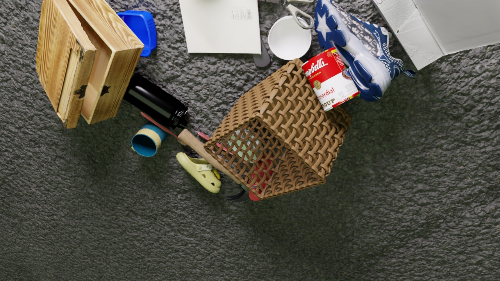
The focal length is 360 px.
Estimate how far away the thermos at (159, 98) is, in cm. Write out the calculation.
Opposite edges: (128, 84), (186, 123)
Physical size parallel to the image plane ≈ 20.7 cm
Size in the image = sqrt((186 - 128)^2 + (123 - 84)^2) = 70 px
Depth = focal length * physical size / size in the image = 360 * 20.7 / 70 = 106.5 cm
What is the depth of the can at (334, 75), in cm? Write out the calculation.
Opposite edges: (316, 54), (342, 103)
Physical size parallel to the image plane ≈ 12.4 cm
Size in the image = sqrt((342 - 316)^2 + (103 - 54)^2) = 55 px
Depth = focal length * physical size / size in the image = 360 * 12.4 / 55 = 81.2 cm
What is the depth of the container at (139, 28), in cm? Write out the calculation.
Opposite edges: (122, 11), (148, 56)
Physical size parallel to the image plane ≈ 13.8 cm
Size in the image = sqrt((148 - 122)^2 + (56 - 11)^2) = 52 px
Depth = focal length * physical size / size in the image = 360 * 13.8 / 52 = 95.5 cm
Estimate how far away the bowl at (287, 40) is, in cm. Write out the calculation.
Opposite edges: (289, 15), (289, 60)
Physical size parallel to the image plane ≈ 11.1 cm
Size in the image = 60 - 15 = 45 px
Depth = focal length * physical size / size in the image = 360 * 11.1 / 45 = 88.8 cm
